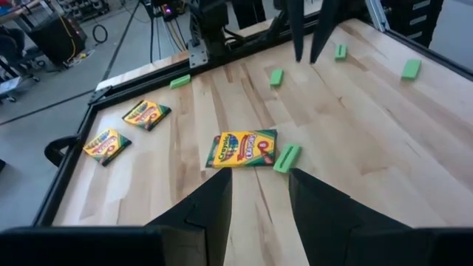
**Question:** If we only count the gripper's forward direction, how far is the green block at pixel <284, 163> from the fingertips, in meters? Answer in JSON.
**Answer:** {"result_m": 0.216}

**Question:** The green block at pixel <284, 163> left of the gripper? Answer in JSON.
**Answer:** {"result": false}

